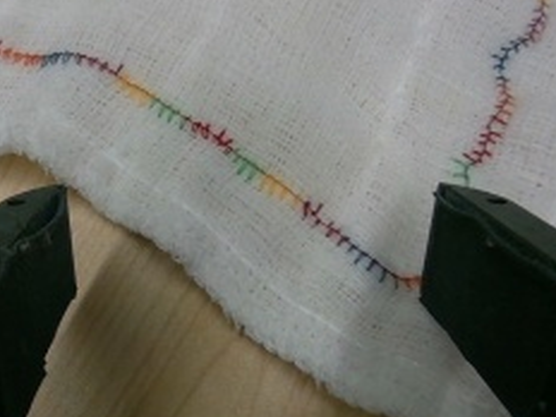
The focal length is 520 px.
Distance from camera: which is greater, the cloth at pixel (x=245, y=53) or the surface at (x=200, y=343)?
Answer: cloth at pixel (x=245, y=53)
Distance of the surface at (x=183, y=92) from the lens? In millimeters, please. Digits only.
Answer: 124
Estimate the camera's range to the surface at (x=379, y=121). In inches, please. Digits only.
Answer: 5.0
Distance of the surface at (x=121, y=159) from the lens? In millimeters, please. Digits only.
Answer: 116
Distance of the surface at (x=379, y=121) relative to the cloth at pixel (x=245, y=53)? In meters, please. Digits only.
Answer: 0.037
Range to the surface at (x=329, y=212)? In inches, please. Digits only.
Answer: 4.6
